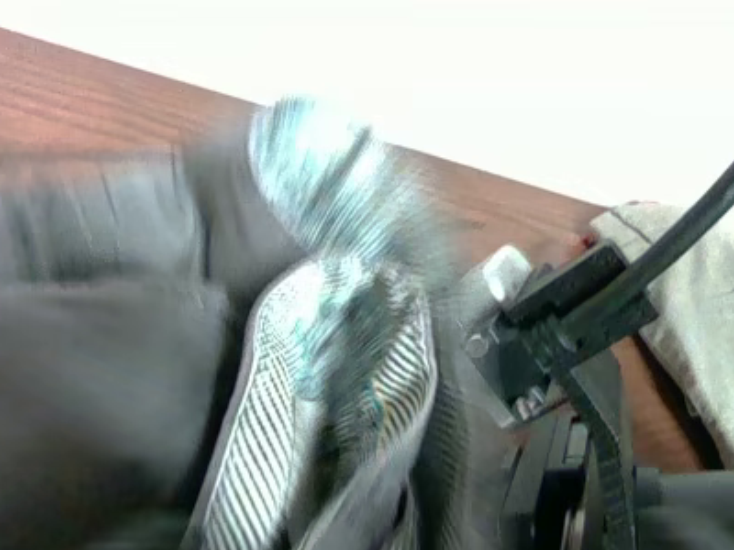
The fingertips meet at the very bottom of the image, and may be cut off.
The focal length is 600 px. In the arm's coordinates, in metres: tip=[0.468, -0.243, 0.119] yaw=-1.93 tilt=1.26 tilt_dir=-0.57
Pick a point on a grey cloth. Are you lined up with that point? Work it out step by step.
Grey cloth: pixel (720, 338)
Spot straight below the gripper: below the image
Offset right in the image ≈ 0.307 m
Offset up in the image ≈ 0.248 m
Image right, in the arm's axes = (cos(yaw), sin(yaw)) = (cos(-1.93), sin(-1.93)) = (-0.352, -0.936)
Image up, in the arm's axes = (-sin(yaw), cos(yaw)) = (0.936, -0.352)
Move = offset right × image right + offset up × image up = 0.307 × (-0.352, -0.936) + 0.248 × (0.936, -0.352) = (0.124, -0.375) m
Goal = tip + move = (0.468, -0.243) + (0.124, -0.375) = (0.592, -0.618) m
Distance to move = √(0.124² + (-0.375)²) = 0.395 m
Lined up (within 0.02 m)? 0.395 ≥ 0.02, so no
